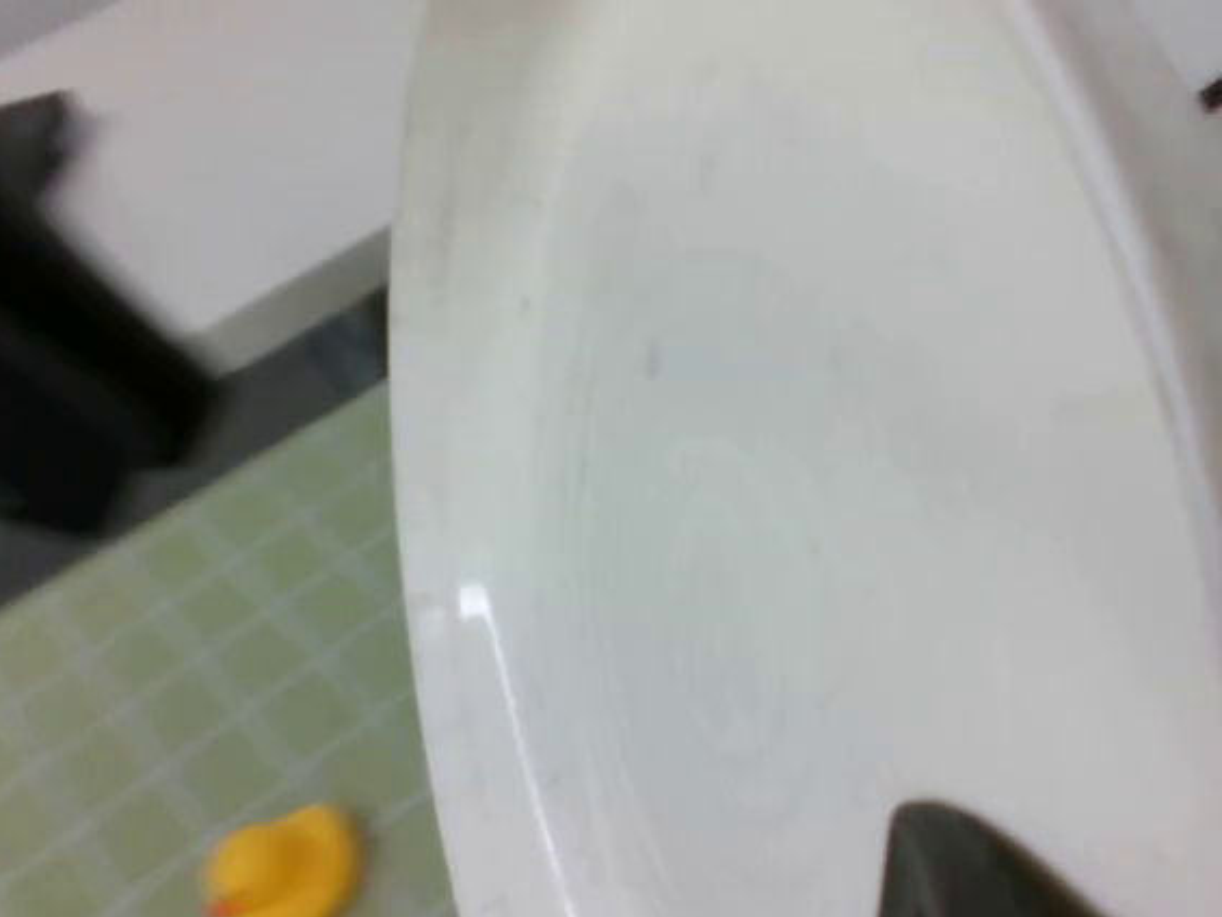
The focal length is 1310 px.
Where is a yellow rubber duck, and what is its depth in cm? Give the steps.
Position in the image: (277, 881)
Opposite edges: (208, 905), (362, 854)
Size in the image = √((362 − 208)² + (905 − 854)²) = 162 px
Physical size ≈ 5.6 cm
Distance = focal length × physical size ÷ size in the image = 1310 × 5.6 ÷ 162 = 45.3 cm
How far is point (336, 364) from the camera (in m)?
0.823
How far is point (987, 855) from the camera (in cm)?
10.2
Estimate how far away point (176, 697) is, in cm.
56.3
